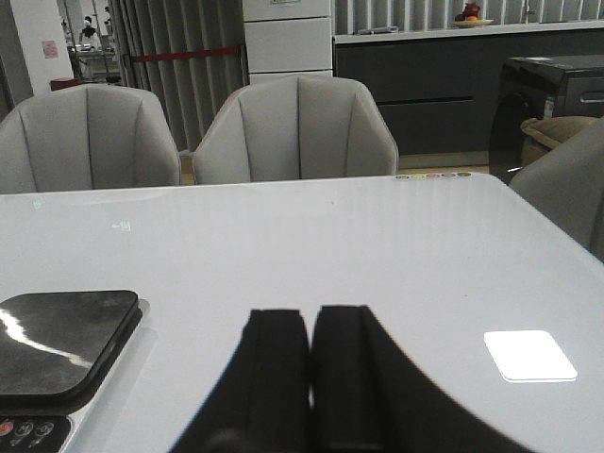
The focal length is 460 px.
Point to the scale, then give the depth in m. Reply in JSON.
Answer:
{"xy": [57, 341], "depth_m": 0.390}

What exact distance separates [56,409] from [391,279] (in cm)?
34.7

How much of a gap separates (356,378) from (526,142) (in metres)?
1.759

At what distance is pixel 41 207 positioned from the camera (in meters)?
0.840

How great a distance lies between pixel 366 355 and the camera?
97 millimetres

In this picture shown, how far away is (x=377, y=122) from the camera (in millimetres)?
1056

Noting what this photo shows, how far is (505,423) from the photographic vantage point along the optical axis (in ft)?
1.109

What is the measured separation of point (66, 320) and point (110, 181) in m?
0.831

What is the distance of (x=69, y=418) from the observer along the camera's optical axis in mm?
329

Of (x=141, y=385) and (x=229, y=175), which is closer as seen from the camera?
(x=141, y=385)

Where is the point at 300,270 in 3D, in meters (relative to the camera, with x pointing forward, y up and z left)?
(0.564, -0.067, -0.002)

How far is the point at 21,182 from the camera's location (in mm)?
1128

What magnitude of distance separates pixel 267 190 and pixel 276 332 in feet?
2.480

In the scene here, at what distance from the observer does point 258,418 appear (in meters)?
0.074

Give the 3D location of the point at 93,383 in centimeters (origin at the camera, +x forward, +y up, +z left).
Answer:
(35.2, -12.6, 15.4)

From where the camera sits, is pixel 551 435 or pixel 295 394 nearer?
pixel 295 394

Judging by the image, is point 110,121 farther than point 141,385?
Yes

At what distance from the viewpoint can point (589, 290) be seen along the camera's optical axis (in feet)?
1.607
